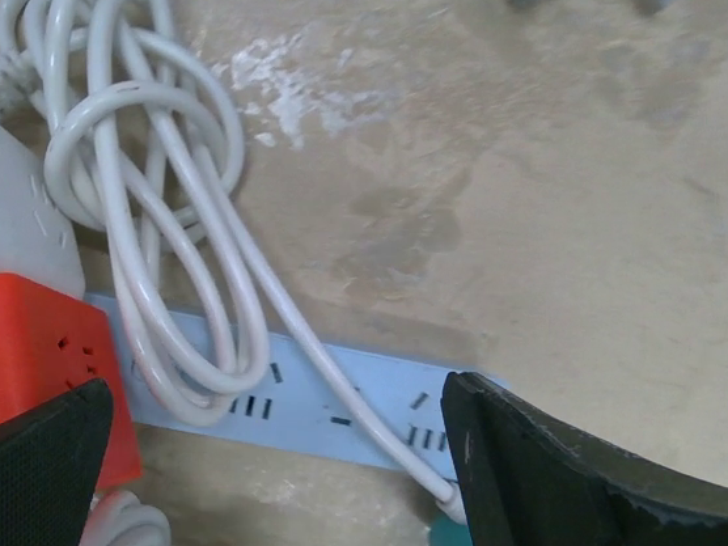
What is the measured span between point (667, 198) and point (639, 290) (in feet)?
0.139

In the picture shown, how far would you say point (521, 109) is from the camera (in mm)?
247

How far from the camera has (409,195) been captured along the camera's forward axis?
241mm

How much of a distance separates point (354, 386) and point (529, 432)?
4.26 inches

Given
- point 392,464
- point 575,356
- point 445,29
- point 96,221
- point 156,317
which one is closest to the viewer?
point 156,317

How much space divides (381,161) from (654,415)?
6.78 inches

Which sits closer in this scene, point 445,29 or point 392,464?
point 392,464

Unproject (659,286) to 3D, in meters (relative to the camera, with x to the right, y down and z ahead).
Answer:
(0.132, 0.006, 0.265)

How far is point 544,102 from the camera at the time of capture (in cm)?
24.9

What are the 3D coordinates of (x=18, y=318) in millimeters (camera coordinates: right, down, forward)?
(-85, 11, 131)

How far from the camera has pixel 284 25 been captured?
0.227 meters

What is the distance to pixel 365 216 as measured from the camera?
238 millimetres

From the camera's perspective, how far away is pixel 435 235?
9.60 inches

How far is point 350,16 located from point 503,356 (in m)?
0.158

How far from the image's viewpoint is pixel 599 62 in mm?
252

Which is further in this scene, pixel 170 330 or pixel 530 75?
pixel 530 75

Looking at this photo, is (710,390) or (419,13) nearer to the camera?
(419,13)

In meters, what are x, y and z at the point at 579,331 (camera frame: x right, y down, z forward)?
(0.095, 0.027, 0.259)

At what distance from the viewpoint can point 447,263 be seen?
0.806 feet

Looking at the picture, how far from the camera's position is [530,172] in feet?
0.820

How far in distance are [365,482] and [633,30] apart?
22.8cm

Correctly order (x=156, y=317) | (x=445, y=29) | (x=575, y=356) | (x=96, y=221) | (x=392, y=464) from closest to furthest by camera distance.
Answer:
(x=156, y=317), (x=96, y=221), (x=392, y=464), (x=445, y=29), (x=575, y=356)

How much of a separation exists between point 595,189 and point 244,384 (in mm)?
175
